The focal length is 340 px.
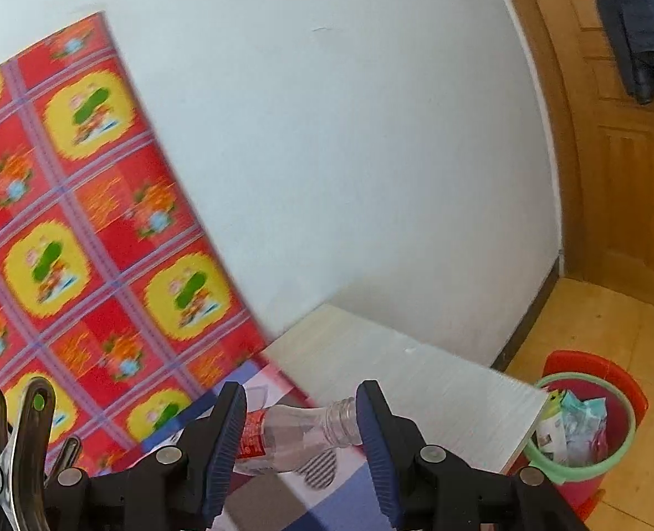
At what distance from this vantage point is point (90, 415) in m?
0.37

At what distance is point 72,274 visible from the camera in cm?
34.9

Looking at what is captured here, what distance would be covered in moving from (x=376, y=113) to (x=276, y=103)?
212mm

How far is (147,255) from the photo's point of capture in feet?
1.34

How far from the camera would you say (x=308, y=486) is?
0.29 metres

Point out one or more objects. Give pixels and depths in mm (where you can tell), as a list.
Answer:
- red bin (597, 418)
- table (417, 374): 380 mm

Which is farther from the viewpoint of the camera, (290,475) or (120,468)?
(120,468)

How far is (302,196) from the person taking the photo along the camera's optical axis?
54.2cm

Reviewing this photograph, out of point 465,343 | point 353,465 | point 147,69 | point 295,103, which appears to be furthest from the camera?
point 465,343

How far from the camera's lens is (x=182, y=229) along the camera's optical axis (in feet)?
1.42

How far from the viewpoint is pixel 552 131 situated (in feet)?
3.79

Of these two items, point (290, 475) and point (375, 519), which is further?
point (290, 475)

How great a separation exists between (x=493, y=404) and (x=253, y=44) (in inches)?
23.02

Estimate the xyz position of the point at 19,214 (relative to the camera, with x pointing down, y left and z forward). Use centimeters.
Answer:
(-7.7, 38.1, 29.4)

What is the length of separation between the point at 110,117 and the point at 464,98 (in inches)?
31.76

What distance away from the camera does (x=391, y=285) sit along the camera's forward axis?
0.69 metres

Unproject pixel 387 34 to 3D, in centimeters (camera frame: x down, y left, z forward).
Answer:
(-49.5, -13.6, 59.7)

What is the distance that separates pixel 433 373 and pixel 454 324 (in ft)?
1.81
